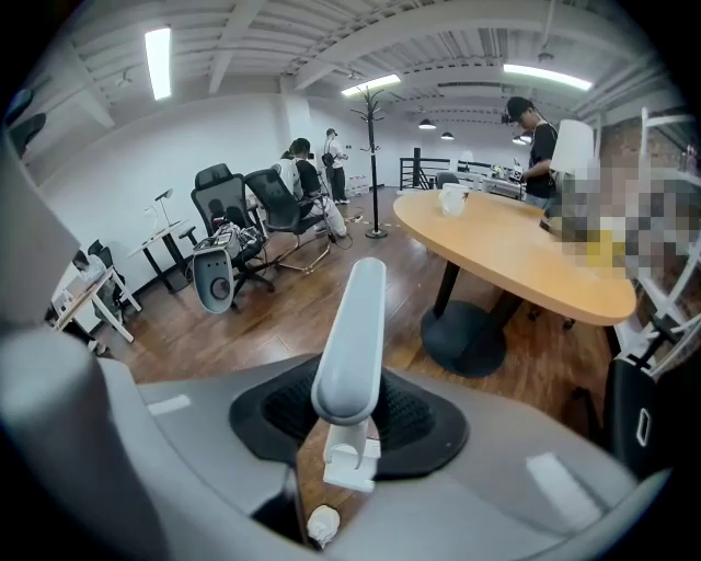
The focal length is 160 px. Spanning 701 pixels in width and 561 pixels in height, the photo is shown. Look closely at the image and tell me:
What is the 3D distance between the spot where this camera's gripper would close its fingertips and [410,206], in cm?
54.0

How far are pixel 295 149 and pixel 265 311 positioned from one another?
1448 mm

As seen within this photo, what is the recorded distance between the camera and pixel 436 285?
118.9cm

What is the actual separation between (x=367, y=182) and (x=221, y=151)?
3.697 metres

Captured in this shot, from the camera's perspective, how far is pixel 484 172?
2.395 m

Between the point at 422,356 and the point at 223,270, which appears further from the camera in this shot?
the point at 223,270

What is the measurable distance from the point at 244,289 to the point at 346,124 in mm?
4480

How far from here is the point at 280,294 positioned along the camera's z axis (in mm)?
1312

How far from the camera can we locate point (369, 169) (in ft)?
14.691

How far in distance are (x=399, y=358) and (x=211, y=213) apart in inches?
70.30

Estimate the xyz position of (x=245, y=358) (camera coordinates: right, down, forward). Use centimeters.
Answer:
(-65.2, 52.8, 85.0)

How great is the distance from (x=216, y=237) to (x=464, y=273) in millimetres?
2115

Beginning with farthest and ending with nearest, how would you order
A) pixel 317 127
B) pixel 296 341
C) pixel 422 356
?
pixel 317 127 → pixel 296 341 → pixel 422 356

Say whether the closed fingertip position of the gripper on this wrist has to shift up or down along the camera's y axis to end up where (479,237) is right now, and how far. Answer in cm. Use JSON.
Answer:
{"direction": "up", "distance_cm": 13.5}

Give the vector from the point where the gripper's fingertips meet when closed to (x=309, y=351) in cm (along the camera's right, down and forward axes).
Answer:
(-23.1, 39.3, 77.3)

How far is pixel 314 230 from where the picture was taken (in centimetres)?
234.4

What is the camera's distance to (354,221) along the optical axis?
252.0 centimetres

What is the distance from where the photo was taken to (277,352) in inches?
34.79

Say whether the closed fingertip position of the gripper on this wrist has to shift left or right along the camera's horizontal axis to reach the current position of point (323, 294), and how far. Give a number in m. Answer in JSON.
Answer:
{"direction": "left", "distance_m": 0.204}

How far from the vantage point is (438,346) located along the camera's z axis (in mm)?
801

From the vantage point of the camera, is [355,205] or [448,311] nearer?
[448,311]

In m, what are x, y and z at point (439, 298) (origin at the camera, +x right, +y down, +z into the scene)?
(0.523, 0.144, 0.888)

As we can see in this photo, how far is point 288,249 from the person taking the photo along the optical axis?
6.481 feet

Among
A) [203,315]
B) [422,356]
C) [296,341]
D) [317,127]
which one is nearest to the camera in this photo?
[422,356]

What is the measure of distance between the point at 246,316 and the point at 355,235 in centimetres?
155.4

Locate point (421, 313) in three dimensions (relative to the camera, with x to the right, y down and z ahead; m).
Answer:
(0.460, 0.260, 1.004)

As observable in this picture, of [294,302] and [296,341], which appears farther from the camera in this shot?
[294,302]
